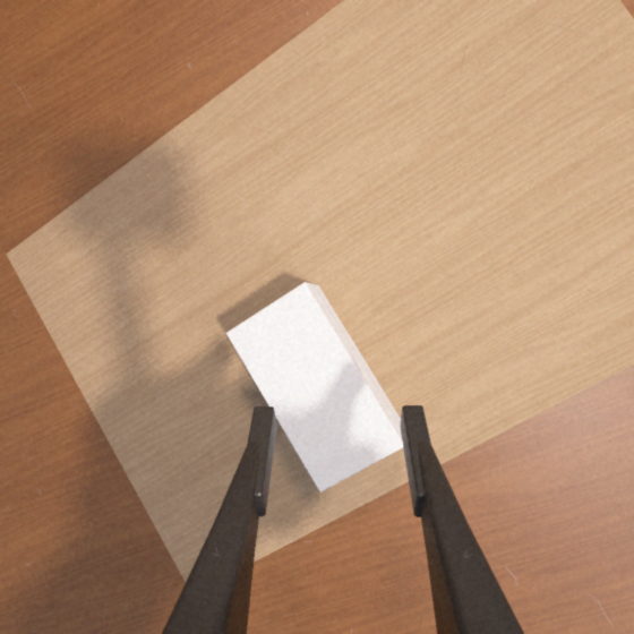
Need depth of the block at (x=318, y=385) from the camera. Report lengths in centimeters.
20.7 centimeters.
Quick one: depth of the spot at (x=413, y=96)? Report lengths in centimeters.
23.3 centimeters.
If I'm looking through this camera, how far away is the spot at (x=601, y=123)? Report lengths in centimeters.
21.7 centimeters.
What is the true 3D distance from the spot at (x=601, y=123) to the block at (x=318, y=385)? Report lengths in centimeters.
18.7 centimeters.
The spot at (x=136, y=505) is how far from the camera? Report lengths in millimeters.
270 millimeters.
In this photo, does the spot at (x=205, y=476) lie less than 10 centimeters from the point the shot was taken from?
No.
